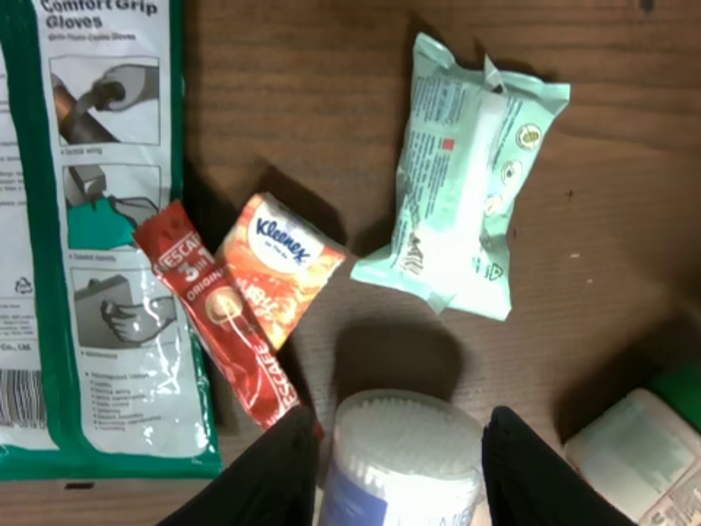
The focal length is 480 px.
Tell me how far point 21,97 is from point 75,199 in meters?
0.053

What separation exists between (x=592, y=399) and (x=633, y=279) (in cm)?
7.7

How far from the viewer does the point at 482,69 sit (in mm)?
245

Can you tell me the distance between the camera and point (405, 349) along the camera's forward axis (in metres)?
0.272

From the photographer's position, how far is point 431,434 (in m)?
0.230

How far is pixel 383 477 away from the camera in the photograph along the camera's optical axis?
0.674ft

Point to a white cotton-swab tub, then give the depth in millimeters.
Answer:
[393, 460], 209 millimeters

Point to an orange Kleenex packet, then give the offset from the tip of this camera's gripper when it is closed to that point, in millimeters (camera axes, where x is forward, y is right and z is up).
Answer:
(278,271), offset (138, -42, 30)

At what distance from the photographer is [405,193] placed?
0.750 ft

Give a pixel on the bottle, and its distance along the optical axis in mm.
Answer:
[641, 444], 213 mm

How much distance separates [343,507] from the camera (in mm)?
217

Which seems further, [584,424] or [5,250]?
[584,424]

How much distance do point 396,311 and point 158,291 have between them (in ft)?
0.401

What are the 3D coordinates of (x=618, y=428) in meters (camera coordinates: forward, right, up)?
(0.225, 0.135, -0.083)

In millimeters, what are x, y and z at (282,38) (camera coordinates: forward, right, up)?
(245, -34, 114)

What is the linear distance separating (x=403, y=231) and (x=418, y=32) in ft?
0.347

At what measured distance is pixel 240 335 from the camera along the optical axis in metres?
0.232

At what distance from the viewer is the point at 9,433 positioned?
0.870ft

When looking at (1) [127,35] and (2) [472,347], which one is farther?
(2) [472,347]

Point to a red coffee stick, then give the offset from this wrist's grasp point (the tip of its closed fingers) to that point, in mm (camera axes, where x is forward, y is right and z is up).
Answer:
(225,344), offset (136, -67, -5)

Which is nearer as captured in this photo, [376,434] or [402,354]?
[376,434]
